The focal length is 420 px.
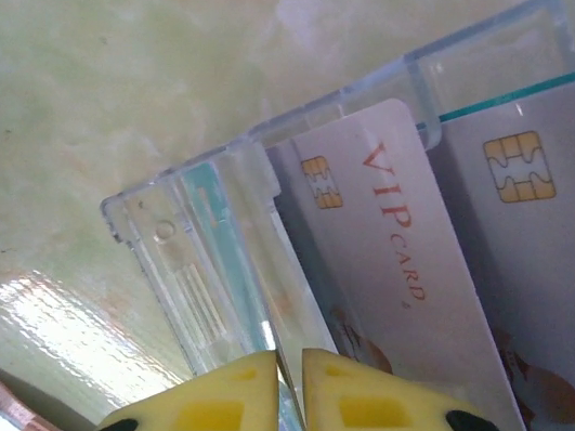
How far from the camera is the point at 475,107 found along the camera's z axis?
70 mm

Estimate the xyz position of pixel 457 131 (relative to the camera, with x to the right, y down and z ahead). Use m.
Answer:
(0.030, -0.015, 0.073)

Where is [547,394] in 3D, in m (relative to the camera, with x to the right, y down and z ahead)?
(0.051, 0.035, 0.083)

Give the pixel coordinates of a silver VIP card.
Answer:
(388,235)

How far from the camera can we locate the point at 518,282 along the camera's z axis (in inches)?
3.03

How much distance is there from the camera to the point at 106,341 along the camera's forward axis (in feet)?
0.535

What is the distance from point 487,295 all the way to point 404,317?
1.7 centimetres

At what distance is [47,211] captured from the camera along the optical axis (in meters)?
0.153

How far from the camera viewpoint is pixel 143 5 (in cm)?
14.4

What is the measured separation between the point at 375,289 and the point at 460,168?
1.24 inches

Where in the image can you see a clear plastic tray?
(182, 257)

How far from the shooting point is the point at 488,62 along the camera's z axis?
0.512 feet

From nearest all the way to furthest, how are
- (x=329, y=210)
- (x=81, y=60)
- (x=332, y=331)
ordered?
(x=329, y=210) < (x=332, y=331) < (x=81, y=60)

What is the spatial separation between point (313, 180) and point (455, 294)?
3.6 cm

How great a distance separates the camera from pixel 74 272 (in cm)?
15.8

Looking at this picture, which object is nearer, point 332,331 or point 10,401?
point 332,331

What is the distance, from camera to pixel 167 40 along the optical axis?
0.482ft

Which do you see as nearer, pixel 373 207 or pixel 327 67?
pixel 373 207

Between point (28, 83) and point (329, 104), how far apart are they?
0.108 metres
